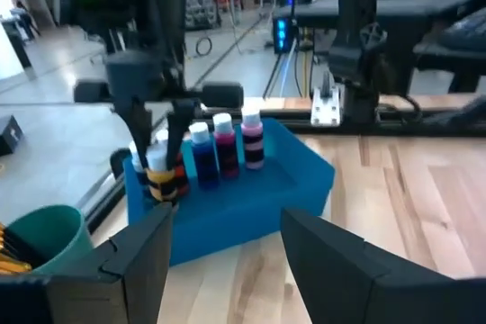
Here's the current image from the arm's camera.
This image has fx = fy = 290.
To line up with the gripper, the small purple bottle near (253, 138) must be moved to the left in this image.
camera-frame move from the white cap near (222, 118) to the small purple bottle near (253, 138): 4.8 centimeters to the right, 2.9 centimeters down and 1.0 centimeters forward
